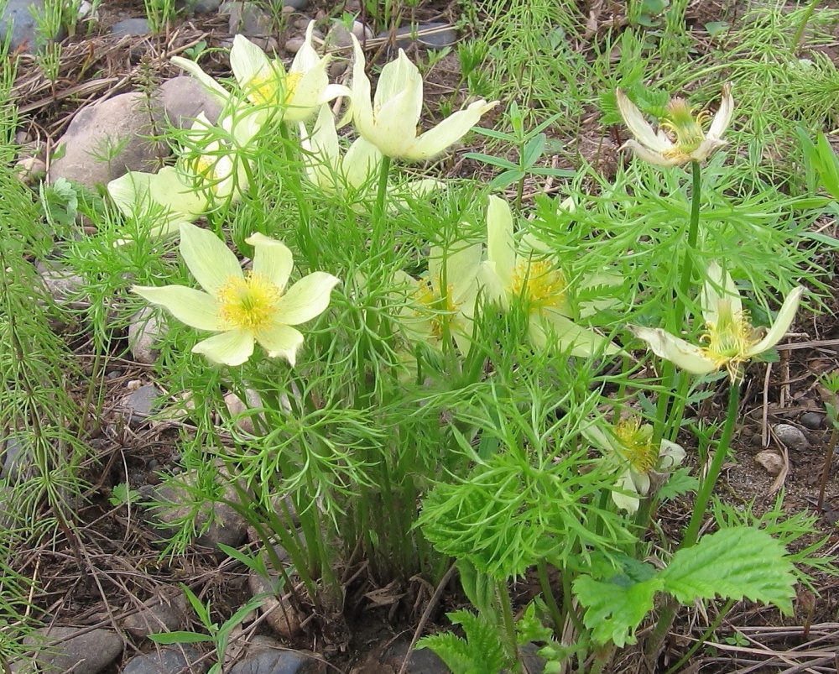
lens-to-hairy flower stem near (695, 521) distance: 86.3cm
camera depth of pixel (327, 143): 90.2cm
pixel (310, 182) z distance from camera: 88.6cm
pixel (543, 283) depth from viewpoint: 87.0cm
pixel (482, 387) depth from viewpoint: 85.2cm
